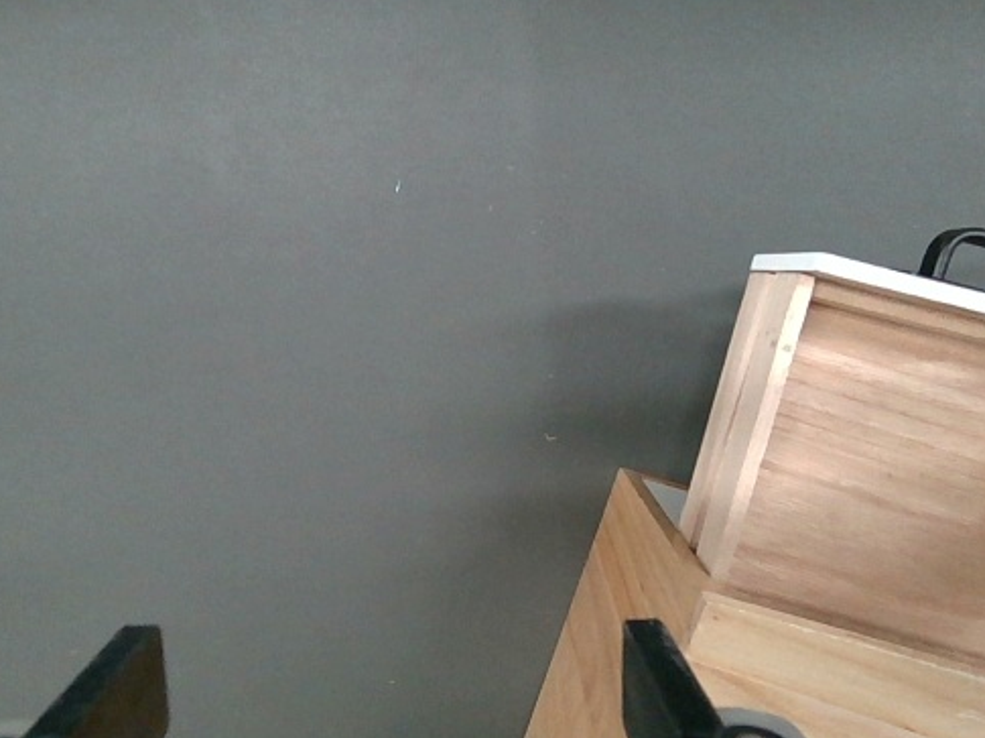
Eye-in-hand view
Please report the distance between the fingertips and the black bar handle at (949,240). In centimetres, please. 37.3 cm
